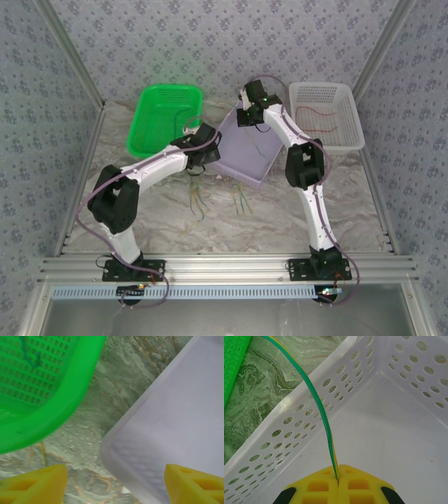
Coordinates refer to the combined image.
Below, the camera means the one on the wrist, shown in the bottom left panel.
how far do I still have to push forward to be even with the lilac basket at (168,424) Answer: approximately 11.6 cm
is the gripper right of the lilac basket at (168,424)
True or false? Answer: false
